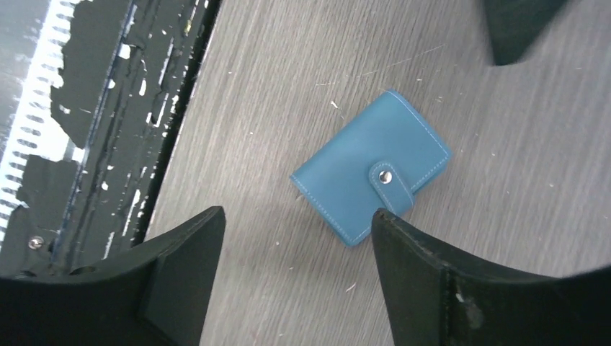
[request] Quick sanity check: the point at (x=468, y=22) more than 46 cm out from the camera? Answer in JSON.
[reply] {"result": false}
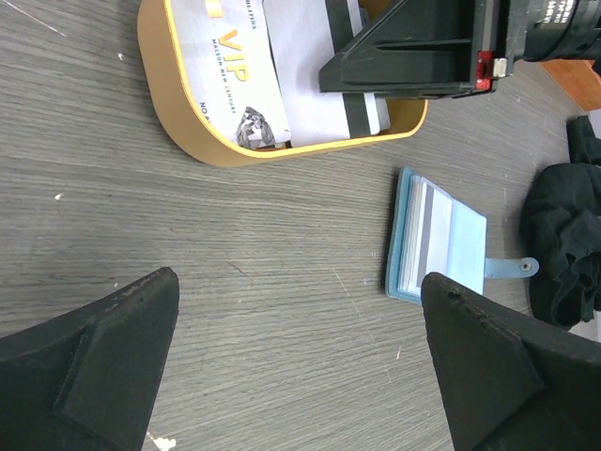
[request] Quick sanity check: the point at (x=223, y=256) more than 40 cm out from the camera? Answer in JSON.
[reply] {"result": false}
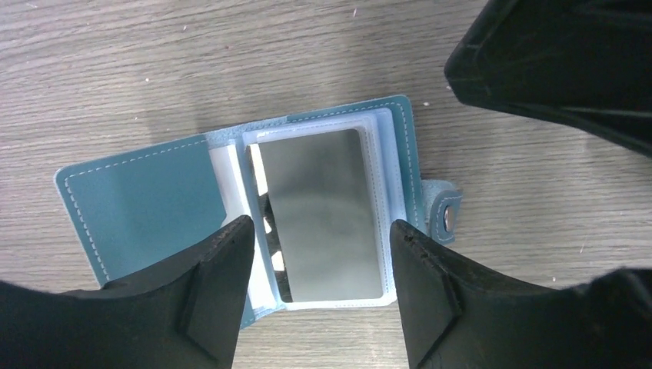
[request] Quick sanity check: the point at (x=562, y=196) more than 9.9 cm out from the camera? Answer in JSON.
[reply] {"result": true}
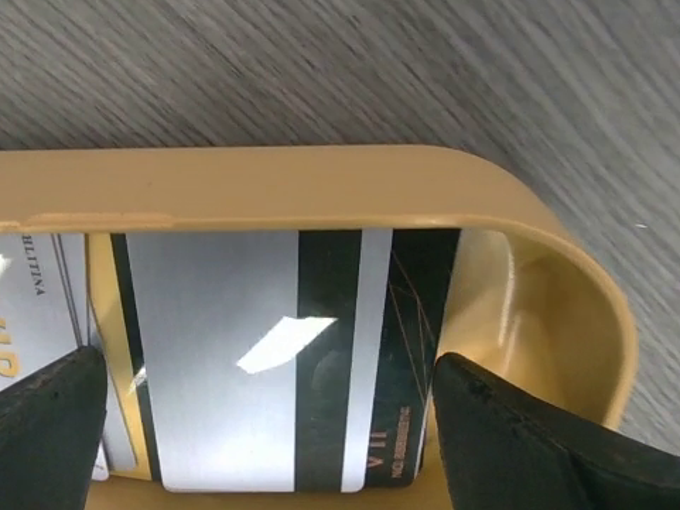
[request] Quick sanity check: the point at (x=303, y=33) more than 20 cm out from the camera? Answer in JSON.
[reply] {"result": false}
